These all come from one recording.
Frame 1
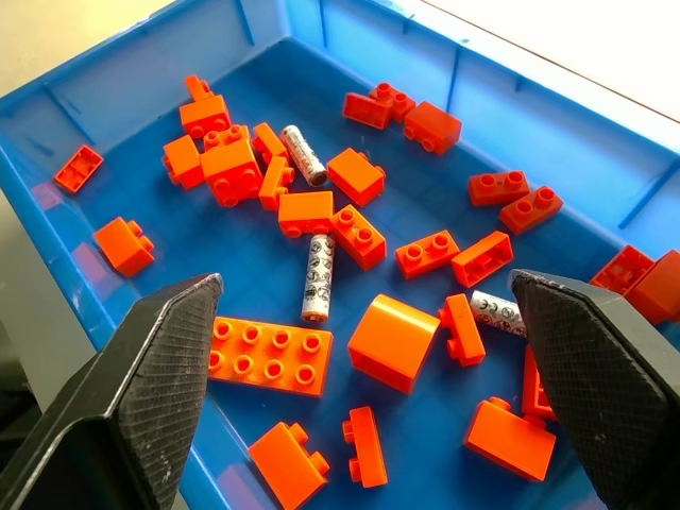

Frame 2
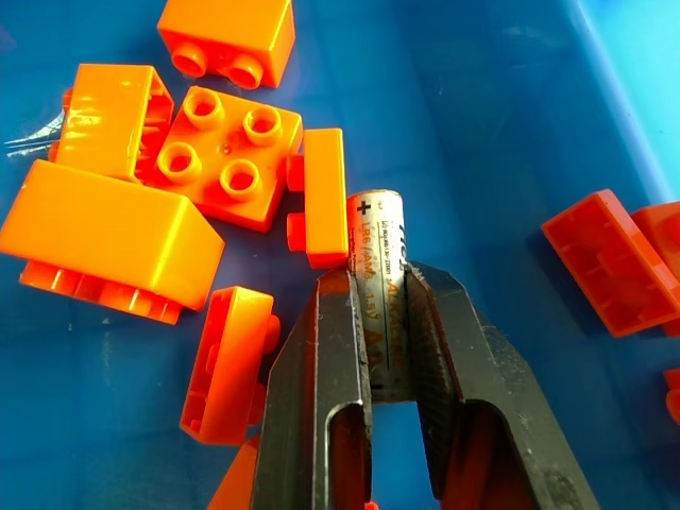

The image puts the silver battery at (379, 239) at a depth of 9.3 cm.
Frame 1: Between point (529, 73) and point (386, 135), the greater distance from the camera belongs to point (386, 135).
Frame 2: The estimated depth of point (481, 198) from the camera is 11.2 cm.
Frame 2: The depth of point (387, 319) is 8.8 cm.
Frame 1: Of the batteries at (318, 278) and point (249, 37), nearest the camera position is the batteries at (318, 278).
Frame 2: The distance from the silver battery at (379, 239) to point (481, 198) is 3.6 cm.
